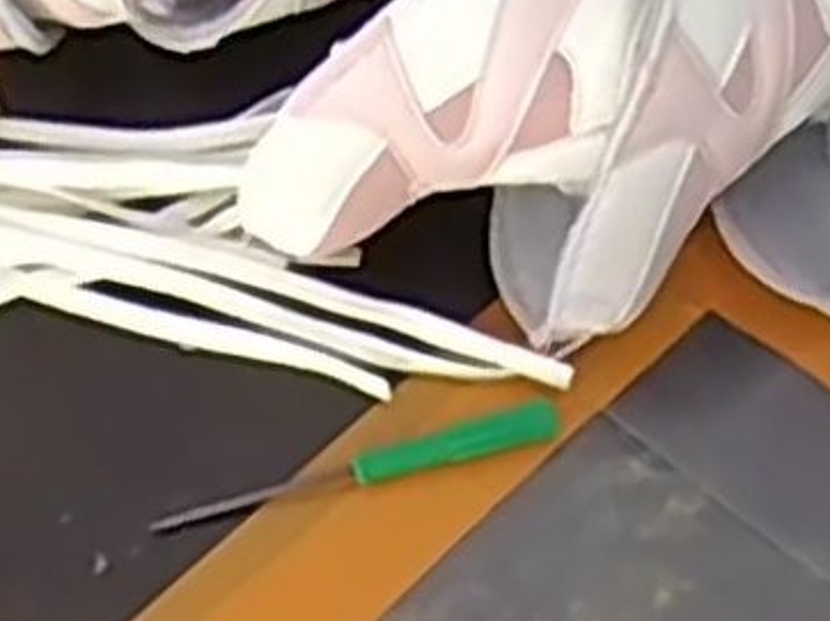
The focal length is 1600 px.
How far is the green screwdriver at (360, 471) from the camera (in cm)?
38.1
